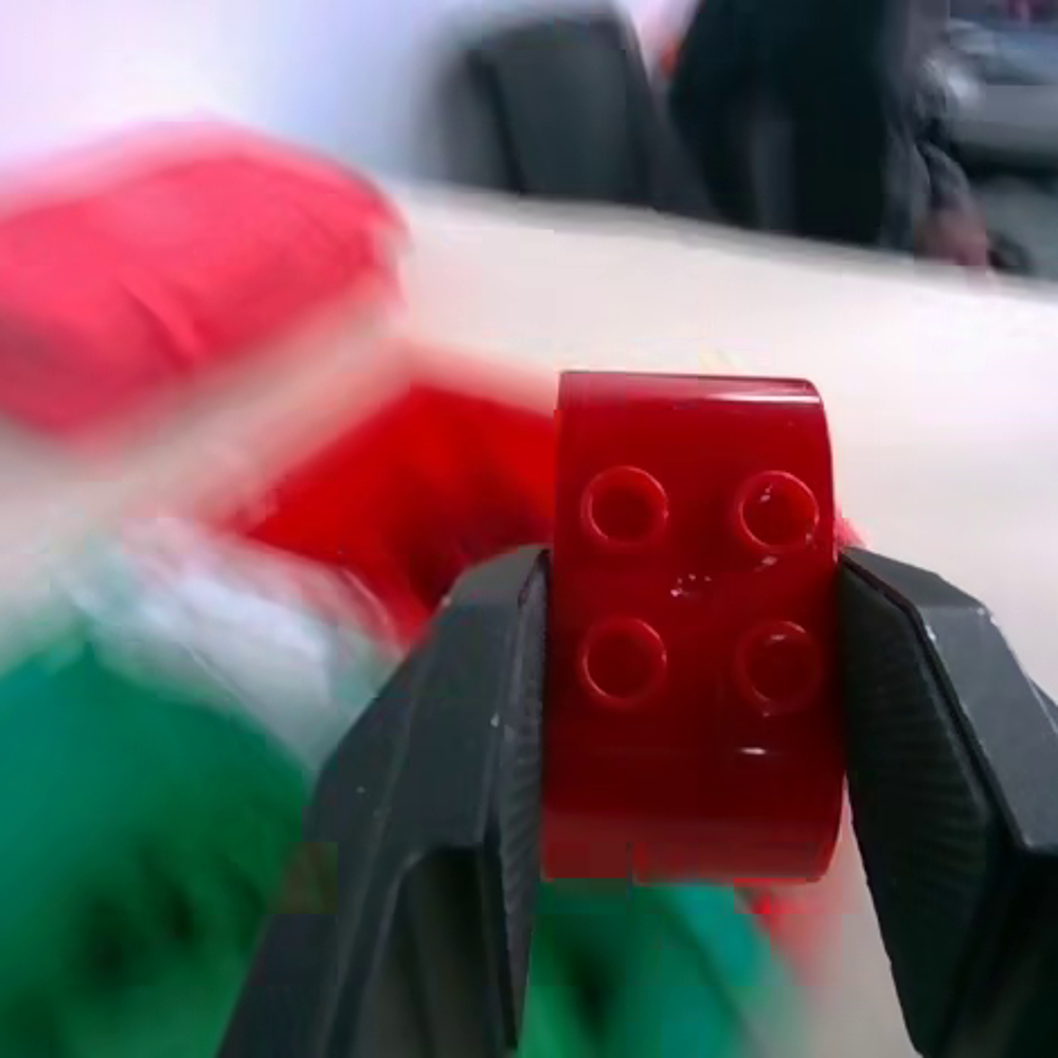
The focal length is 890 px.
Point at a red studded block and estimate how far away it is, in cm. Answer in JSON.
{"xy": [694, 631], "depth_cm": 9.3}
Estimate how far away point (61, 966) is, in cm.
20.3
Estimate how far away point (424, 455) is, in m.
0.305
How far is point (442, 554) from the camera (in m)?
0.304
